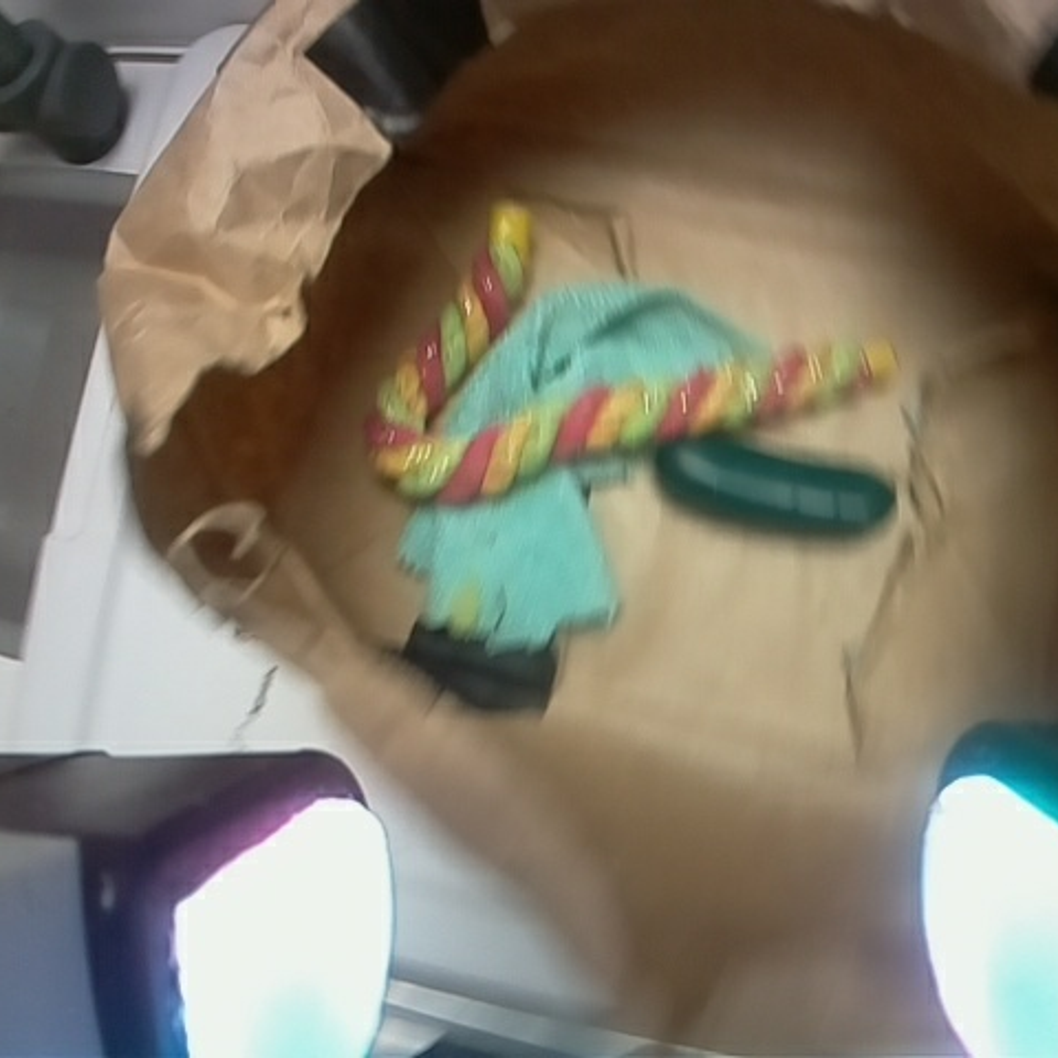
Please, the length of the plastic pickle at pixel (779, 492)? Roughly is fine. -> I'd put the plastic pickle at pixel (779, 492) at 8 cm.
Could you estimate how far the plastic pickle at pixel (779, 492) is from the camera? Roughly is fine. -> It's 23 cm away.
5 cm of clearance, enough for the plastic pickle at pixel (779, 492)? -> Yes
